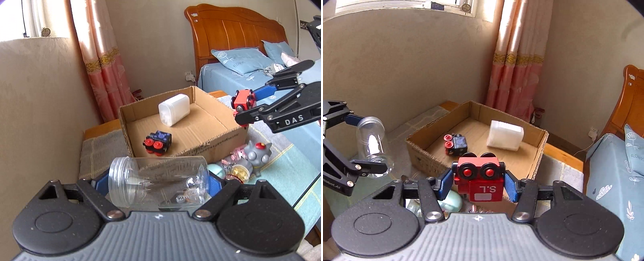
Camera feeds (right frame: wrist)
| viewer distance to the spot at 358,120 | 18 centimetres |
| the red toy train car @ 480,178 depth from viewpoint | 12 centimetres |
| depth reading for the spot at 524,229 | 5 centimetres |
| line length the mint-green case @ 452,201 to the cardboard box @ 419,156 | 11 centimetres |
